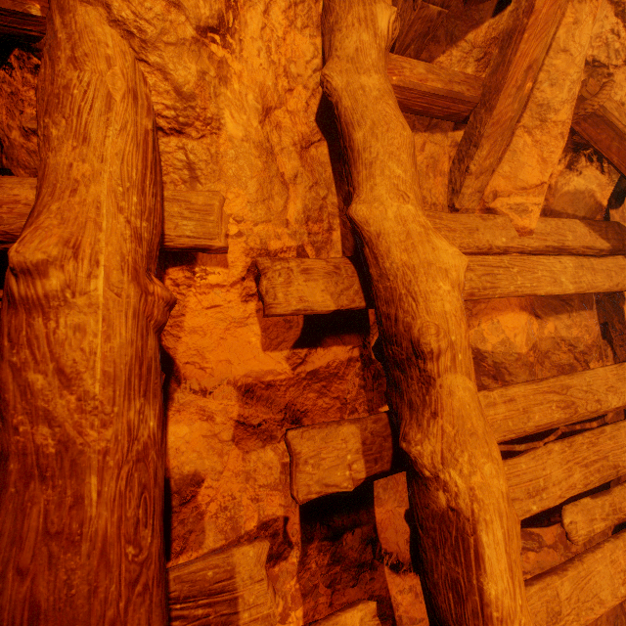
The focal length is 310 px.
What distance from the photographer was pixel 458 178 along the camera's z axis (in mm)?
1854

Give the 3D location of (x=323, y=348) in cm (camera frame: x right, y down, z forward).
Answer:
(5, 18, 161)

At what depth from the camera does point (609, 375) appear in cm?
181

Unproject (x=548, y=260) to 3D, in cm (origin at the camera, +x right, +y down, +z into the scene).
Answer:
(144, -32, 191)

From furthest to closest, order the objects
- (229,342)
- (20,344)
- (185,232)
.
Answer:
(229,342), (185,232), (20,344)

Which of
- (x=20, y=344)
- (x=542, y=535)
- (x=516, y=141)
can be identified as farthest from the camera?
(x=542, y=535)

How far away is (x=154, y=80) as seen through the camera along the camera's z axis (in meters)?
1.12

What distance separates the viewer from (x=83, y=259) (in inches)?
31.1

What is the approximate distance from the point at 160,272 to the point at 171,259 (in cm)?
7

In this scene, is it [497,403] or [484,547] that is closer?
[484,547]

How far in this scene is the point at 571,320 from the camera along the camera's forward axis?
2287 millimetres

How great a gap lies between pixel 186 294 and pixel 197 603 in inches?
40.0

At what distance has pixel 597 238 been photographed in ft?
7.04

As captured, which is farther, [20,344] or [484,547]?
[484,547]

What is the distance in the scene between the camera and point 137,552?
0.72m

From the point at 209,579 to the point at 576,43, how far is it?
280cm

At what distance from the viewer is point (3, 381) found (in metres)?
0.70

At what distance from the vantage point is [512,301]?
194cm

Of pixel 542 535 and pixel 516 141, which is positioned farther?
pixel 542 535

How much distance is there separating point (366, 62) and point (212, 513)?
2.07 m

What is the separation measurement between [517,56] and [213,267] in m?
1.74

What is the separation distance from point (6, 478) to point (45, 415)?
0.49 feet

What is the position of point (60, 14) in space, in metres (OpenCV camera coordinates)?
(-0.83, -0.98, 1.02)
